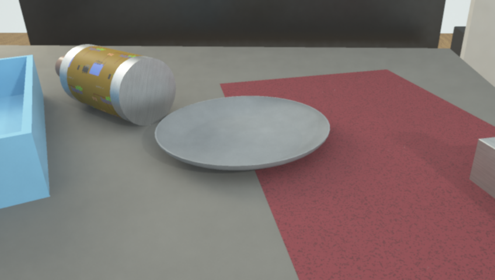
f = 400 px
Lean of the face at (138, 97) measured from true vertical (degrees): 0°
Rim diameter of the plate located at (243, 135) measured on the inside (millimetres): 153 mm
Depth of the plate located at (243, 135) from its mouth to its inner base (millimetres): 13 mm
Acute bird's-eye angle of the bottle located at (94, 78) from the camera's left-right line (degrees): 41°
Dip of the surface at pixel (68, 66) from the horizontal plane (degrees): 58°
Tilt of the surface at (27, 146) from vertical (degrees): 0°
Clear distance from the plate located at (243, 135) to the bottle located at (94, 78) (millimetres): 23 mm
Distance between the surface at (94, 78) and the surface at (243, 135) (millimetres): 160 mm
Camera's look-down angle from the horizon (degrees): 25°
